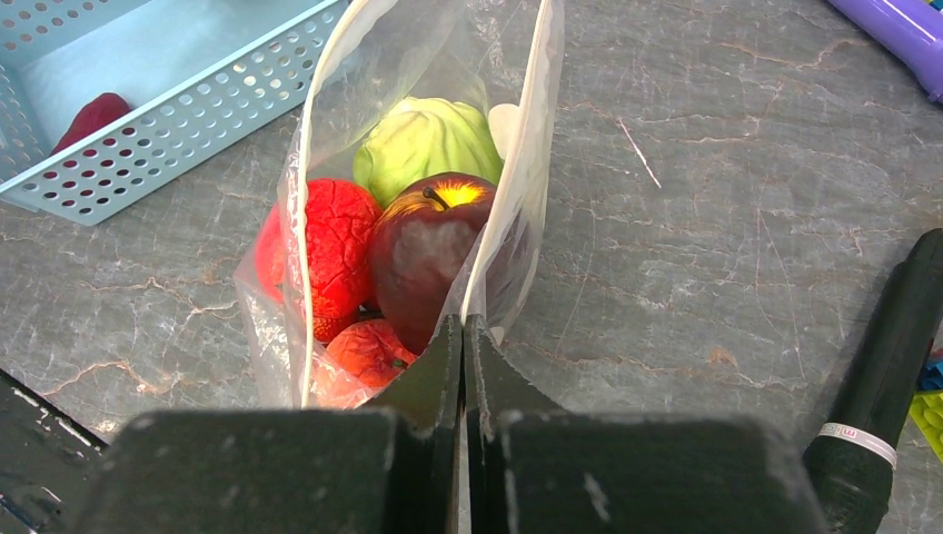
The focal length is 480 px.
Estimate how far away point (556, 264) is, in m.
0.36
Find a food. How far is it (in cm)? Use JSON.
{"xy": [434, 219], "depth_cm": 19.3}
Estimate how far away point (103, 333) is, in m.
0.37
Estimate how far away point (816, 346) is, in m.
0.33
